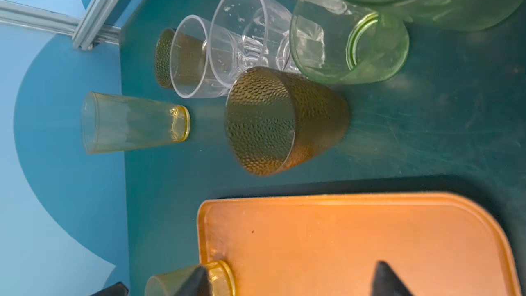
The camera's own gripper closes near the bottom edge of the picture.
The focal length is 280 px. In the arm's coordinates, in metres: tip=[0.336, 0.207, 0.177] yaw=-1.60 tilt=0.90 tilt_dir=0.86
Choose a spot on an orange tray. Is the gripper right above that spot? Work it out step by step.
Orange tray: at (302, 248)
Spot straight below the gripper: (428, 201)
Offset right in the image ~ -0.127 m
Offset up in the image ~ -0.066 m
Image right, in the arm's axes = (cos(yaw), sin(yaw)) = (cos(-1.60), sin(-1.60)) = (-0.029, -1.000)
Image up, in the arm's axes = (-sin(yaw), cos(yaw)) = (1.000, -0.029)
Move = offset right * image right + offset up * image up = -0.127 * (-0.029, -1.000) + (-0.066) * (1.000, -0.029) = (-0.062, 0.129) m
Goal = tip + move = (0.336, 0.207) + (-0.062, 0.129) = (0.274, 0.336) m
Distance to move = sqrt((-0.062)**2 + 0.129**2) = 0.143 m
Lined up (within 0.02 m)? 0.143 >= 0.02, so no
